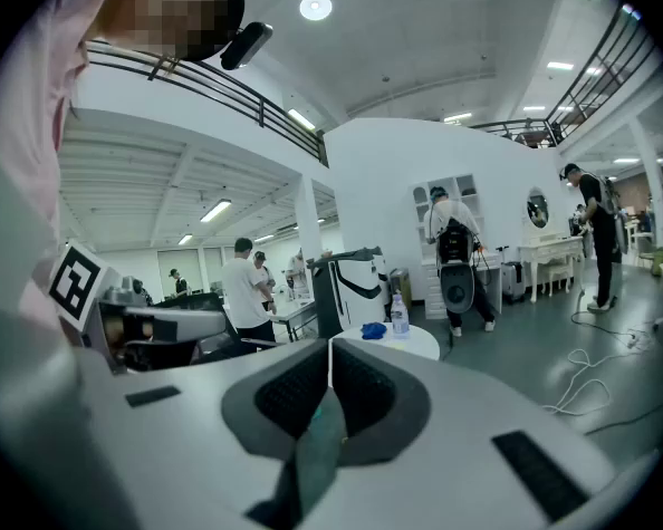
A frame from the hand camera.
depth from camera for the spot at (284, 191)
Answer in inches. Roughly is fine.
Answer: About 116 inches.
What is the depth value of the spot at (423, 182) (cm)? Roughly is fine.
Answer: About 206 centimetres.
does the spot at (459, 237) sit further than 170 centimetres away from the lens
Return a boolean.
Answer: False
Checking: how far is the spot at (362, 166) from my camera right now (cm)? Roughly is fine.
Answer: About 263 centimetres.
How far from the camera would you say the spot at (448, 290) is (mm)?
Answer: About 1342 millimetres.
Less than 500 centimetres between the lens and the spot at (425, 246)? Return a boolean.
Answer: True
